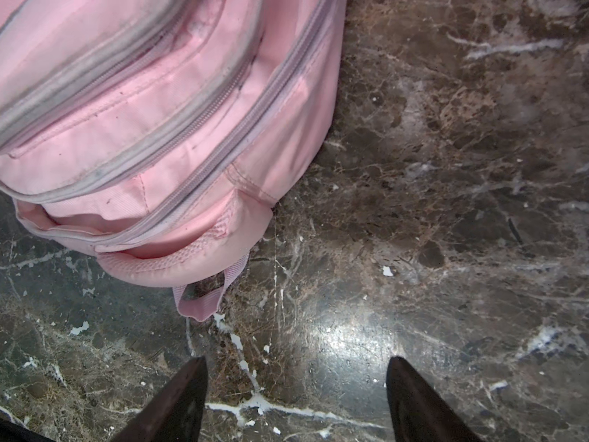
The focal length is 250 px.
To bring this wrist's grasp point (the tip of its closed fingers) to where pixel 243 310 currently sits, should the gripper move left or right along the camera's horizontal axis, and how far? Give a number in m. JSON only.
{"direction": "left", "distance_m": 0.043}

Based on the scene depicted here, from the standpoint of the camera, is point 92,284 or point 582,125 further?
point 92,284

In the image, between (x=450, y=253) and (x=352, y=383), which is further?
(x=352, y=383)

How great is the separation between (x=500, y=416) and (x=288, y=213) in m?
0.192

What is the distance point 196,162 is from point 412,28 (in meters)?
0.164

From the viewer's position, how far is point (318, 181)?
0.619ft

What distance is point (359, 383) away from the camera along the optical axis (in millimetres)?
184

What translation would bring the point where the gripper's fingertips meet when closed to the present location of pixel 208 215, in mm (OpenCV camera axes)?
(-53, -56, 63)

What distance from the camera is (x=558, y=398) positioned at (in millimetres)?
149

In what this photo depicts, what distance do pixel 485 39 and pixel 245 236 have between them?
18.8 cm

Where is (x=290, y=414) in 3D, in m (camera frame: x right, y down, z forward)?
(-0.003, 0.151, 0.201)

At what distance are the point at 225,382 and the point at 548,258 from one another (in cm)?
25.4

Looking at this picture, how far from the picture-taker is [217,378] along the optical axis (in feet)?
0.723

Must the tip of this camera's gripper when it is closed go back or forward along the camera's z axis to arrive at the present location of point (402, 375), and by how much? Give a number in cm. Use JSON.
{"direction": "back", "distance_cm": 1.9}

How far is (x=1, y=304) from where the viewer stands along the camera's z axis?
30.8cm

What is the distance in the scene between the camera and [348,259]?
184mm

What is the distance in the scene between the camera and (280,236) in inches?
7.83

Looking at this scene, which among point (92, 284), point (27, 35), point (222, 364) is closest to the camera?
point (27, 35)

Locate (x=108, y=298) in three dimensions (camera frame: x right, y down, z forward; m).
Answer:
(-0.194, 0.075, 0.255)

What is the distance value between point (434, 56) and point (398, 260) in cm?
12.8

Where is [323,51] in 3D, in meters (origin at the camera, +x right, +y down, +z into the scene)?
(0.016, -0.088, 0.141)

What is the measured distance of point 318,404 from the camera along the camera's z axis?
0.194m

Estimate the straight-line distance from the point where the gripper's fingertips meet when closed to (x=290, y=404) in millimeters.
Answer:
140

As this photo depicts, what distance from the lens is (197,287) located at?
224 millimetres

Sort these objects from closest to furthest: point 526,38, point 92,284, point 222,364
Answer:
point 526,38
point 222,364
point 92,284

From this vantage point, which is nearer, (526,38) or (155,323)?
(526,38)

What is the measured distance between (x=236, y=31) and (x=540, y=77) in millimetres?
177
